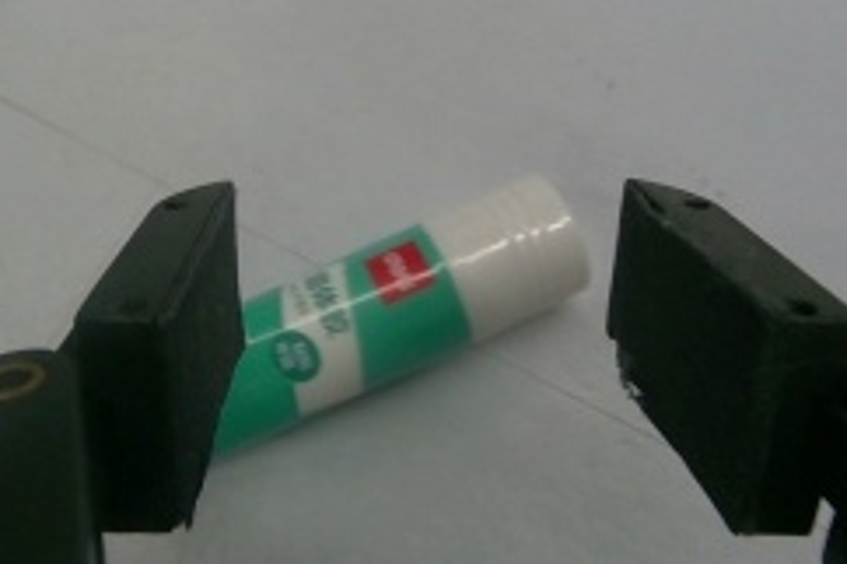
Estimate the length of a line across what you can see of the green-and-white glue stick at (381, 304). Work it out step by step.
Real size ≈ 2.5 cm
Edges: (357, 251), (412, 372)
Size in the image = √((412 − 357)² + (372 − 251)²) = 133 px
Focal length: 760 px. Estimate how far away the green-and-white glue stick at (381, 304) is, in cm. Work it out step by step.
Depth = focal length × real size ÷ size in the image = 760 × 2.5 ÷ 133 = 14.3 cm
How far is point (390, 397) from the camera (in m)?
0.157
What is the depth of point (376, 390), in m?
0.158
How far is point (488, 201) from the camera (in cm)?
15.0
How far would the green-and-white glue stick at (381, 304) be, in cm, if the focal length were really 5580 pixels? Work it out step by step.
Depth = focal length × real size ÷ size in the image = 5580 × 2.5 ÷ 133 = 104.9 cm
